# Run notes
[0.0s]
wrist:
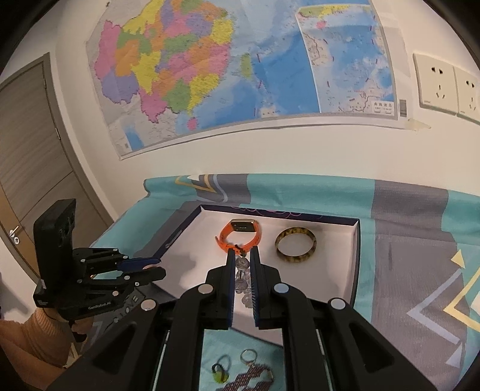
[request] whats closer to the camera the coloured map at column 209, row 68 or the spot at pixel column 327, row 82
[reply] the spot at pixel column 327, row 82
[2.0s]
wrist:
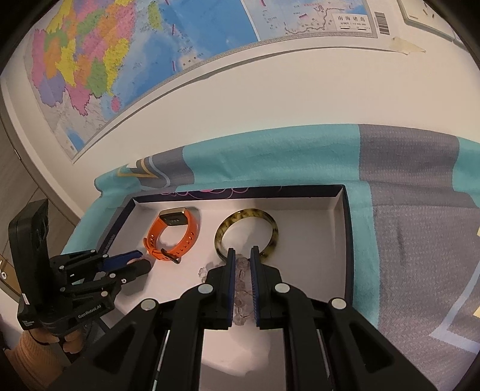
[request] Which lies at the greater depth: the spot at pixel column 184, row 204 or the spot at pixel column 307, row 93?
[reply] the spot at pixel column 184, row 204
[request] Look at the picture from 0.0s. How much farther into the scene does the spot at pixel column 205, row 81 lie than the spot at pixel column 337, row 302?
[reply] approx. 0.233 metres
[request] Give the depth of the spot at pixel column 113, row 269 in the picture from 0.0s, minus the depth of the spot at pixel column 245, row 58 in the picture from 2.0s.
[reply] 0.034 metres
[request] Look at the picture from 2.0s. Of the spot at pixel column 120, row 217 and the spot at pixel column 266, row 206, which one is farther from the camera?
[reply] the spot at pixel column 120, row 217
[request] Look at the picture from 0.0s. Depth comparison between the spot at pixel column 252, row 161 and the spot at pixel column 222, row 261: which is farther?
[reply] the spot at pixel column 252, row 161
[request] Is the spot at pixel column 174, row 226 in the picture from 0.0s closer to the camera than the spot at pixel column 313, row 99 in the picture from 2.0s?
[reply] nope
